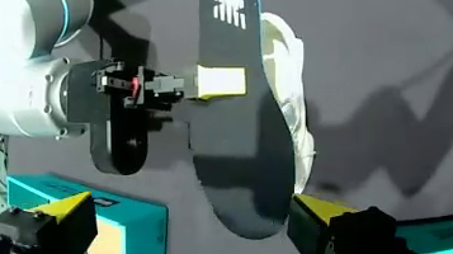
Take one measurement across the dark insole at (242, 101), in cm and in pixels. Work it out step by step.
True size ≈ 7.4 cm
Edges: (190, 113), (272, 95)
Apparent size = sqrt((272 - 190)^2 + (113 - 95)^2) = 84 px
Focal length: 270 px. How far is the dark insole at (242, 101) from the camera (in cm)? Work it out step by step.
Depth = focal length * true size / apparent size = 270 * 7.4 / 84 = 23.8 cm
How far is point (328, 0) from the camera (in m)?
0.444
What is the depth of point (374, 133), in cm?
38.3
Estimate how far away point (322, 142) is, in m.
0.414
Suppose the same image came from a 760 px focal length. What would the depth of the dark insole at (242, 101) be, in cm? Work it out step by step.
Depth = focal length * true size / apparent size = 760 * 7.4 / 84 = 67.0 cm
